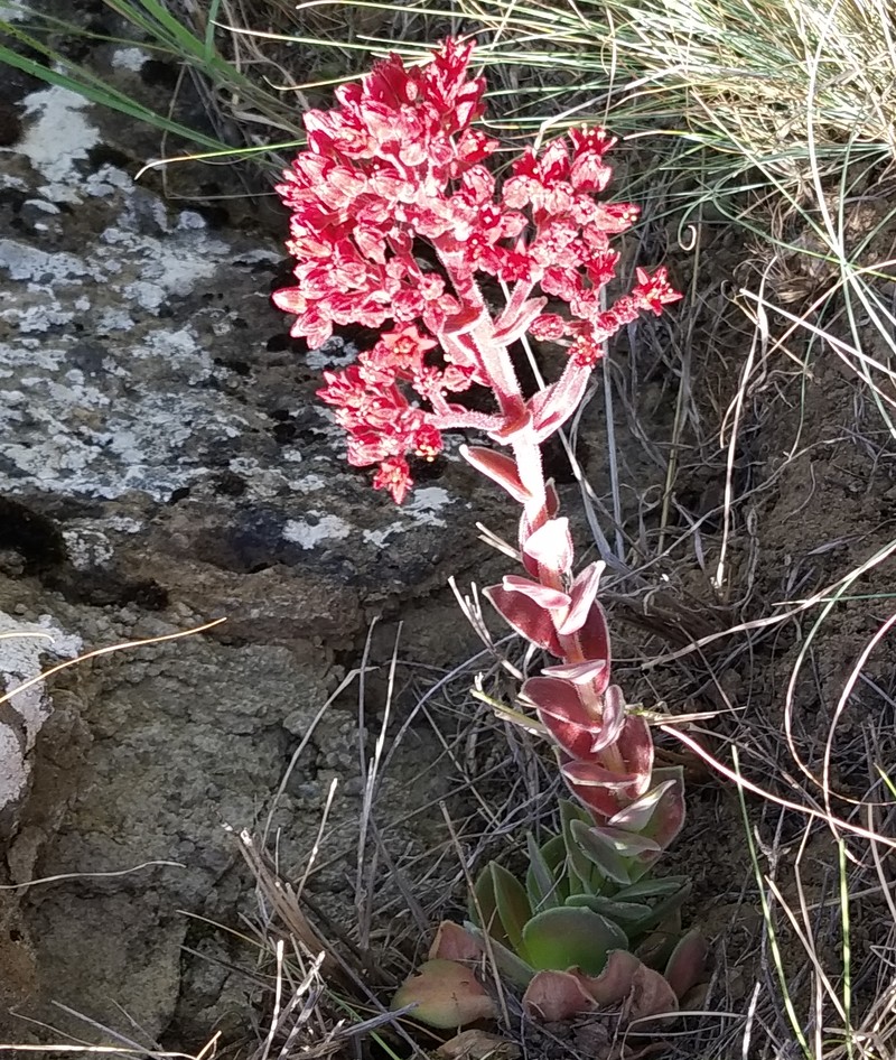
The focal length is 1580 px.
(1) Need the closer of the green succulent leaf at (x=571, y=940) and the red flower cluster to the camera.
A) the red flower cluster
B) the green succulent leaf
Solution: A)
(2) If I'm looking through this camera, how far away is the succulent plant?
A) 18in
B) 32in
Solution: A)
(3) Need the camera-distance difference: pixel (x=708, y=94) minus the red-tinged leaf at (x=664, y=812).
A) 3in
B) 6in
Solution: A)
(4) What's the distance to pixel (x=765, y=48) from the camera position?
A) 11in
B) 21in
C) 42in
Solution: B)
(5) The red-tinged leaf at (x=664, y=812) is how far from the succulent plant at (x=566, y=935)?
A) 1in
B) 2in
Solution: B)
